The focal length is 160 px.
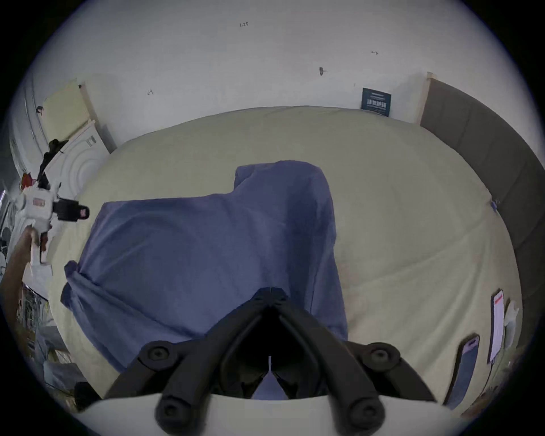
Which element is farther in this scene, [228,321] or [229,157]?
[229,157]

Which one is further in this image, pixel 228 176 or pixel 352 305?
pixel 228 176

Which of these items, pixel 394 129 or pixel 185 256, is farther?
pixel 394 129

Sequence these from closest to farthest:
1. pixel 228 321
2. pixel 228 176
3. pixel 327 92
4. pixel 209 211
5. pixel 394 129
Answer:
1. pixel 228 321
2. pixel 209 211
3. pixel 228 176
4. pixel 394 129
5. pixel 327 92

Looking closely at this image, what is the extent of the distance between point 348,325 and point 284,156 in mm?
339

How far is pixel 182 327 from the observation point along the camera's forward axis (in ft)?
0.474

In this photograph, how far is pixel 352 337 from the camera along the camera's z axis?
0.135 meters

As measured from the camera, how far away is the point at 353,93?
588 millimetres

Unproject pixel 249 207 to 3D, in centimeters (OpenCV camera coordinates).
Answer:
(-3.3, -1.6, 22.6)

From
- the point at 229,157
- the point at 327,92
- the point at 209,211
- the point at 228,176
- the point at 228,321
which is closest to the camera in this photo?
the point at 228,321

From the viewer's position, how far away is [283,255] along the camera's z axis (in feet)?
0.626

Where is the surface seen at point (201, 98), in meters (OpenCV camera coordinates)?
(-0.390, -0.656, 0.667)

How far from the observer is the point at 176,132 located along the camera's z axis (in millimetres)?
609

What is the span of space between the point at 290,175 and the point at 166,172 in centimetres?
35.6

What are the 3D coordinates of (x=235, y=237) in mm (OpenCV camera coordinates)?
(-49, 25, 208)

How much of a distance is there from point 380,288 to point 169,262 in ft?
0.943

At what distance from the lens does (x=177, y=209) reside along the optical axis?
0.774 ft

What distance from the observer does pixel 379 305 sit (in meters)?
0.151

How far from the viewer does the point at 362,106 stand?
2.059ft

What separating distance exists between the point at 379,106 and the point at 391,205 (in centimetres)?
77.2

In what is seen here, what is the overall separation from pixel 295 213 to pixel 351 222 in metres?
0.093

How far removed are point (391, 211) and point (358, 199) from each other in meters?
0.063

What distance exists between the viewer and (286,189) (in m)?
0.224
